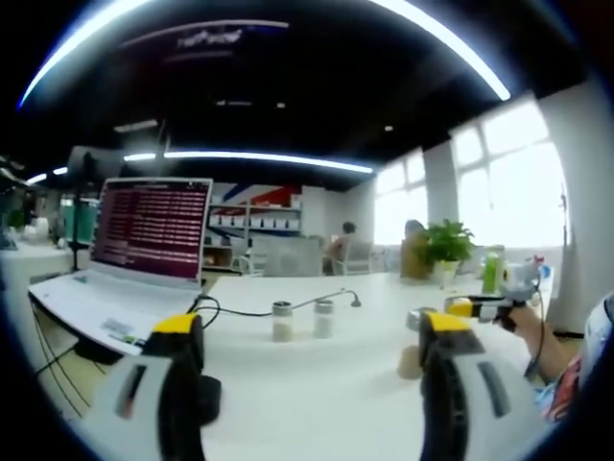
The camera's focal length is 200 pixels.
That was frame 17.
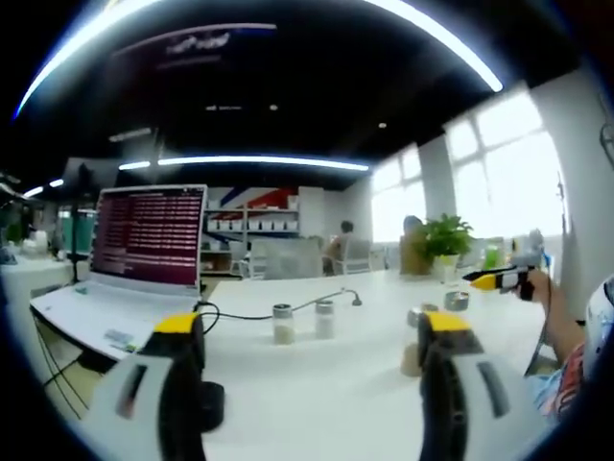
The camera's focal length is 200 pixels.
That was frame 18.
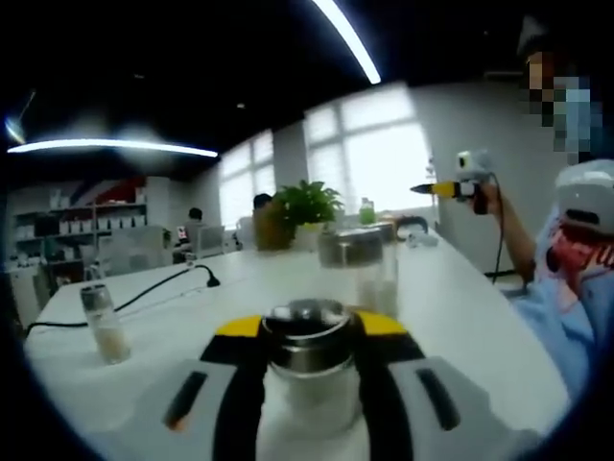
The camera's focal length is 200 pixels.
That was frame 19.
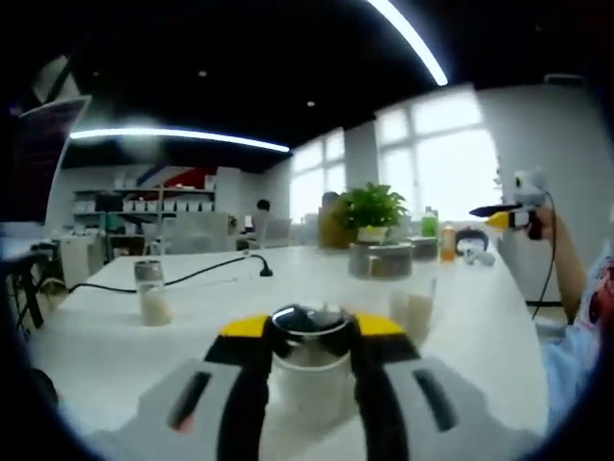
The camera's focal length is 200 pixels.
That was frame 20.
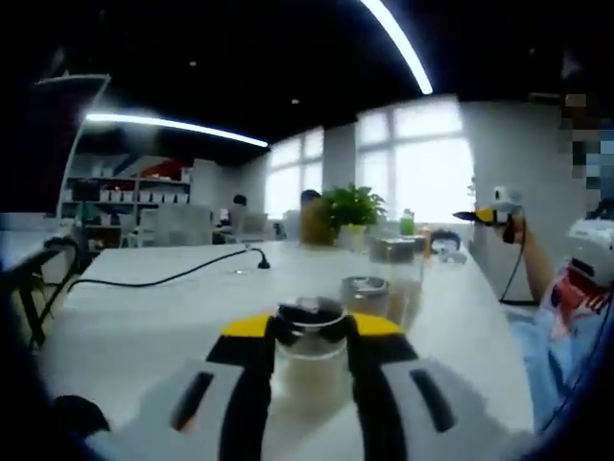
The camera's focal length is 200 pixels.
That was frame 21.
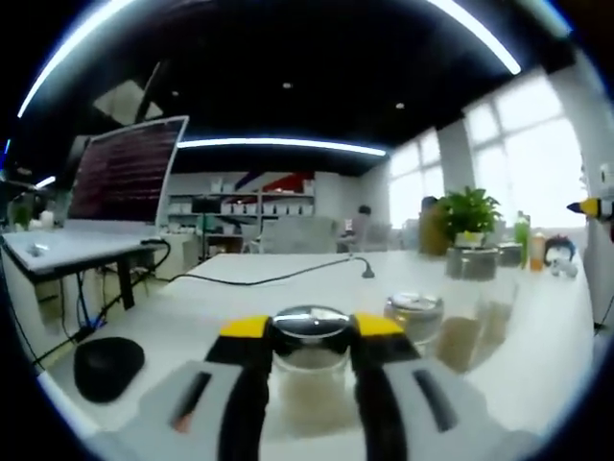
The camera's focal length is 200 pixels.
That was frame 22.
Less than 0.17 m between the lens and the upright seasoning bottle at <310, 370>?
Yep.

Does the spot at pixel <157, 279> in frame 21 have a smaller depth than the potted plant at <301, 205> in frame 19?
Yep.

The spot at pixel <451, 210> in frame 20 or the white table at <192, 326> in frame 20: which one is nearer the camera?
white table at <192, 326> in frame 20

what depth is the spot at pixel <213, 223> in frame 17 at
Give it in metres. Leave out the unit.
4.79

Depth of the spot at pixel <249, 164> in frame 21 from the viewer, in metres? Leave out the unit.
5.06

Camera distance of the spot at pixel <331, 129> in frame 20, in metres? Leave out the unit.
3.50

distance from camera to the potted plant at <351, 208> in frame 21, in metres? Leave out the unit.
1.05

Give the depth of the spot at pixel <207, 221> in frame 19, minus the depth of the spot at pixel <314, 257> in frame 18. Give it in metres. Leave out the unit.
2.73

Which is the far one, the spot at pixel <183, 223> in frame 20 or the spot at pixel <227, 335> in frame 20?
spot at pixel <183, 223> in frame 20

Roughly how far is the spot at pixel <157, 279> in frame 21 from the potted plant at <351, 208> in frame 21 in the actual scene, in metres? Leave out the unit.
0.92

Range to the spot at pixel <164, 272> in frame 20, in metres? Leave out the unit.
0.48

